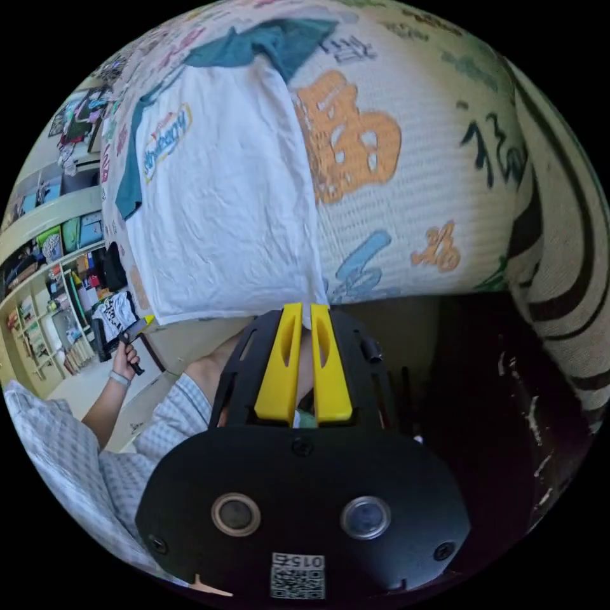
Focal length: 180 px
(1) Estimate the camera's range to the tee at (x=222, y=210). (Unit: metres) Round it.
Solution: Roughly 0.20 m.
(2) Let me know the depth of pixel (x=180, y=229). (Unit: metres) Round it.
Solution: About 0.24 m.
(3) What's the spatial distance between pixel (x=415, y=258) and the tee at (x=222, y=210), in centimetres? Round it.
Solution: Straight line: 24 cm.
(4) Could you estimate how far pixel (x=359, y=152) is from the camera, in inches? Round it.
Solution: That's 5 in.
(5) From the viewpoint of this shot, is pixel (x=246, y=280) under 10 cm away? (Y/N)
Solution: N
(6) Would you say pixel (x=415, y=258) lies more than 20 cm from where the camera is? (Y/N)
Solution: N
